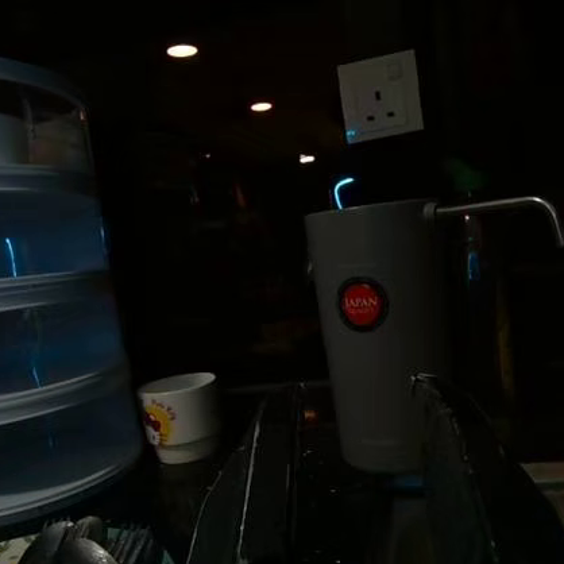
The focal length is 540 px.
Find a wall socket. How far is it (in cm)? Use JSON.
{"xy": [379, 95], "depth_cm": 57.4}
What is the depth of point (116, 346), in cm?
60.1
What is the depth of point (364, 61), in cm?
57.0
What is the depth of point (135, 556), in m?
0.343
